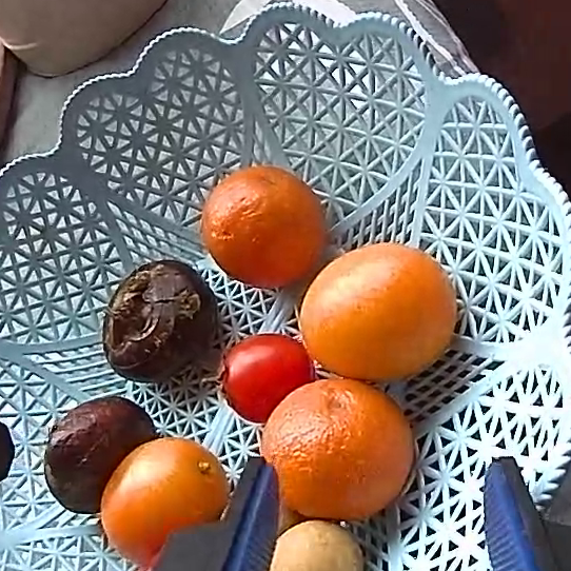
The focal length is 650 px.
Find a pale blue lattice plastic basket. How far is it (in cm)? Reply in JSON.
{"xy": [420, 158], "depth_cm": 18.8}
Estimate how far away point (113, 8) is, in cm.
29.7
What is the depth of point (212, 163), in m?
0.226
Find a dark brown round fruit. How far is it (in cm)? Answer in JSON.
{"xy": [98, 434], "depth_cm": 17.9}
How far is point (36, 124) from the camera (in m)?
0.303
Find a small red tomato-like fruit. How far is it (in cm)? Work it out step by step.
Pixel: (262, 368)
Endpoints: (228, 401), (297, 341)
Apparent size = sqrt((297 - 228)^2 + (401 - 341)^2) = 91 px
True size ≈ 2.7 cm
Distance = focal length * true size / apparent size = 650 * 2.7 / 91 = 19.3 cm
